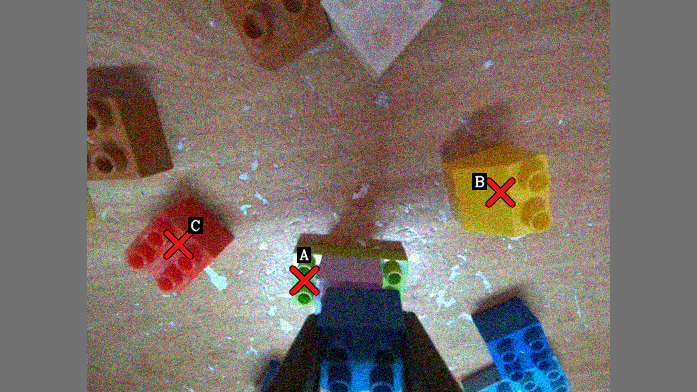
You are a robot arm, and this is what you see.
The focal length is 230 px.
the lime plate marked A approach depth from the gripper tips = 3 cm
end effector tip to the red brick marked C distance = 9 cm
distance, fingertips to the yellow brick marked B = 8 cm
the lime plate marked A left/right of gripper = left
